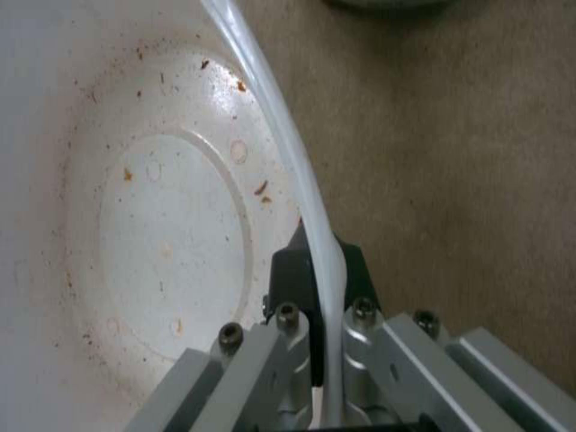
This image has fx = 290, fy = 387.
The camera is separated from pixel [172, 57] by 168 millimetres.
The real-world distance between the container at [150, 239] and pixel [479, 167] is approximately 636 millimetres.
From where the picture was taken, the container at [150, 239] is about 194 millimetres away.
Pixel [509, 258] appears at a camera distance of 585 millimetres.
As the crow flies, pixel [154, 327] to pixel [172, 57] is 132 millimetres.
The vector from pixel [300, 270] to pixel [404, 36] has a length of 661 millimetres.
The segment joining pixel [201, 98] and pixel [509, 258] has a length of 657 millimetres.
